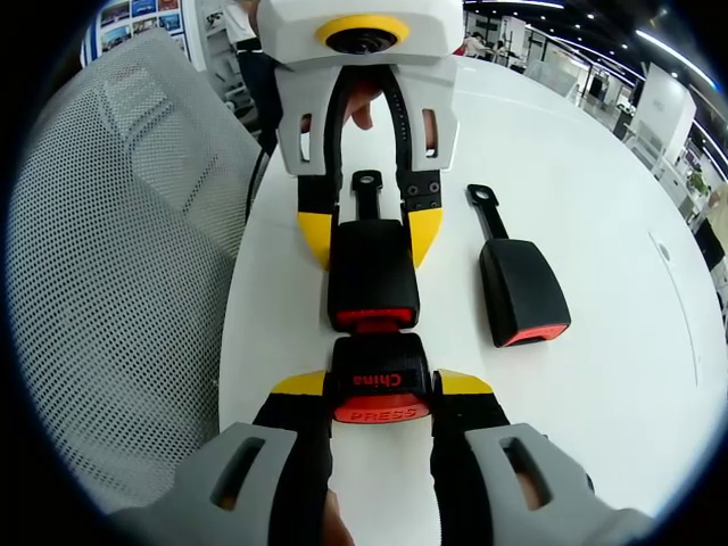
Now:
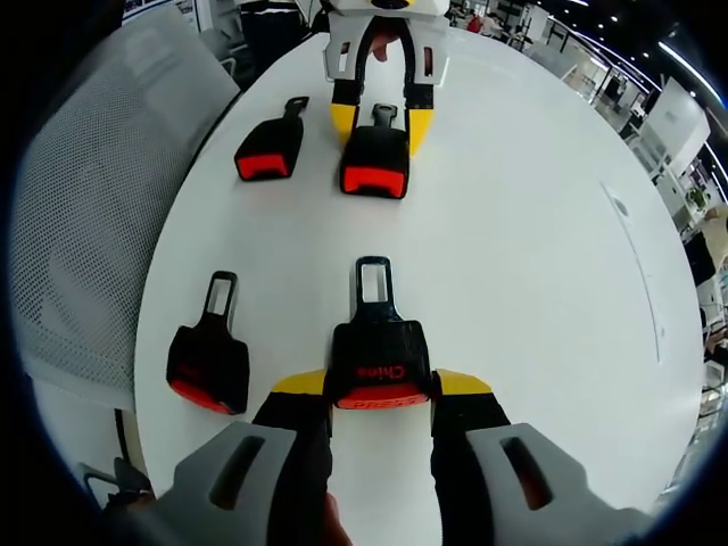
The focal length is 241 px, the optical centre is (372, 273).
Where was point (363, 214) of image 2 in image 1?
[512, 362]
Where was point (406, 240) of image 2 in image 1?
[550, 381]
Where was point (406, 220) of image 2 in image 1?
[547, 356]
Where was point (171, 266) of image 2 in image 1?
hidden
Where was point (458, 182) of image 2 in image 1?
[571, 290]
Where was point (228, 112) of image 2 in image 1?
[260, 180]
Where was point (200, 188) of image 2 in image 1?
[265, 326]
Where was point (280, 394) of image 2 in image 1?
on the gripper
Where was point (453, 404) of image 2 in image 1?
on the gripper
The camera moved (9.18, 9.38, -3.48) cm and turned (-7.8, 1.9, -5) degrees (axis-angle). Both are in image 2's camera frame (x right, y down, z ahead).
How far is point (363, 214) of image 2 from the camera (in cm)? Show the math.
Match in image 1: (512, 362)
Lens distortion: too large to triangulate
Depth by eye ≈ 18.0 cm
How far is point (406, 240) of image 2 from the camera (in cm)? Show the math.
Match in image 1: (550, 381)
Lens distortion: too large to triangulate
Depth by eye ≈ 17.3 cm
